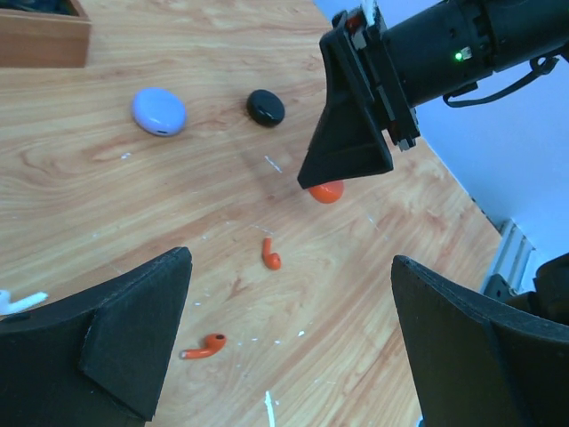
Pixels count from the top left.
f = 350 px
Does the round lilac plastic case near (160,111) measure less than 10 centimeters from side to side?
yes

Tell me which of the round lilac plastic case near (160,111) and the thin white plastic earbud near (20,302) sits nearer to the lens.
the thin white plastic earbud

